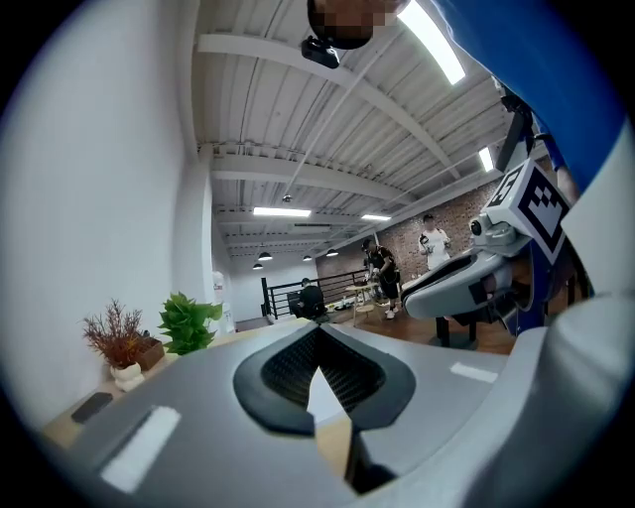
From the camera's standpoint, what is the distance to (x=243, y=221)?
356.9 cm

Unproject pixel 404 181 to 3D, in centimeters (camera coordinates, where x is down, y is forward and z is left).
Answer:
(-182.6, 336.5, -231.6)

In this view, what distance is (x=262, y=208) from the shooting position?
101.76 inches

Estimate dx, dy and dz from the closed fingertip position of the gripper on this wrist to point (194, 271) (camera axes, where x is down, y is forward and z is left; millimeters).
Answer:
(139, 1092, 1149)

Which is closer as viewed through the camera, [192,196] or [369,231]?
[192,196]

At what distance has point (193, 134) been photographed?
3.395ft

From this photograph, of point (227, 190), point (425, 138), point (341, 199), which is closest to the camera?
point (425, 138)

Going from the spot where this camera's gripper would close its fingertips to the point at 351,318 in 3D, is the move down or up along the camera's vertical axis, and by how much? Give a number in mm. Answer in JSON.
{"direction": "down", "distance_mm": 1452}

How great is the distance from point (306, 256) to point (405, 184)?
4.014m

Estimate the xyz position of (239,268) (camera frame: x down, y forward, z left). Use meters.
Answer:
(0.613, 5.005, 2.685)

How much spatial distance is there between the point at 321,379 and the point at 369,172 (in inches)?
137.66

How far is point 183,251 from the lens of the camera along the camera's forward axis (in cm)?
116.7

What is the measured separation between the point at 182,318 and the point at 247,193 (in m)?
3.198

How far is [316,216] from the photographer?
4.562m

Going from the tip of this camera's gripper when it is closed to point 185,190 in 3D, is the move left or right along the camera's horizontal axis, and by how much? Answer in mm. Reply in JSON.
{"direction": "left", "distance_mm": 1424}

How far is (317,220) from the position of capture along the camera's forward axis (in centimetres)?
456.9

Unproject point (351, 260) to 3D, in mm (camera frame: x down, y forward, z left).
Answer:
(332, 5295, -1314)

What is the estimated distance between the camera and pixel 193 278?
118.3cm

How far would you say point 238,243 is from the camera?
16.094 feet

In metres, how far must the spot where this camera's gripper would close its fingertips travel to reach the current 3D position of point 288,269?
5.495

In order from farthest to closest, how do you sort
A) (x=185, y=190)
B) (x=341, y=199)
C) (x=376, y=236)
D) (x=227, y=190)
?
(x=376, y=236) > (x=341, y=199) > (x=227, y=190) > (x=185, y=190)

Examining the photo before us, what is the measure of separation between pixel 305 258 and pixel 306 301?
2548mm

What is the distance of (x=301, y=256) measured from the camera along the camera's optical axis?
5707 mm

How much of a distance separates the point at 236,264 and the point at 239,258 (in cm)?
23.8

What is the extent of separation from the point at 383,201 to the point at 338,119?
3026mm

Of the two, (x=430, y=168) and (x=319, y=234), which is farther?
(x=319, y=234)
